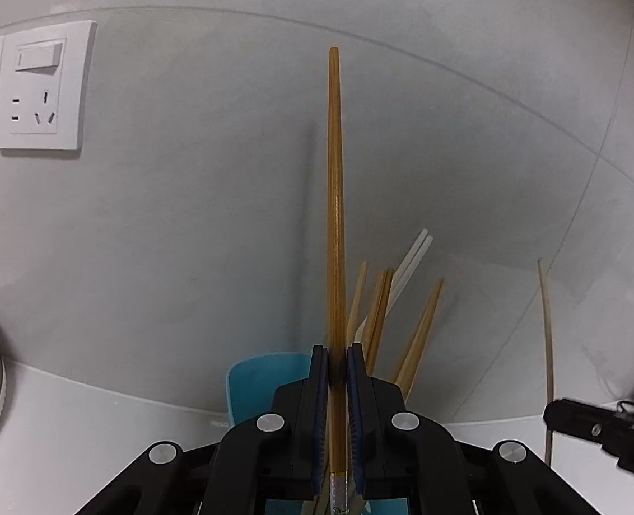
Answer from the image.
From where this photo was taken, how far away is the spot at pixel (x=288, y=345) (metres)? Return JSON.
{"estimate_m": 0.295}

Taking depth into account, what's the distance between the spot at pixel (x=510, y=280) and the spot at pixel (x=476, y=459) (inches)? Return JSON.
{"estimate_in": 10.5}

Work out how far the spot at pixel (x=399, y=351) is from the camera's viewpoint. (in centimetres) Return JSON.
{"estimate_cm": 31.1}

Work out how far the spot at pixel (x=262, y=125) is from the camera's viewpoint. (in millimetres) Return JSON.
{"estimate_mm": 202}

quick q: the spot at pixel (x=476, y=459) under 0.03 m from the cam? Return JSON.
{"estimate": false}

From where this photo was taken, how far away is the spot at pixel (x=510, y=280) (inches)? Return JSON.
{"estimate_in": 11.2}

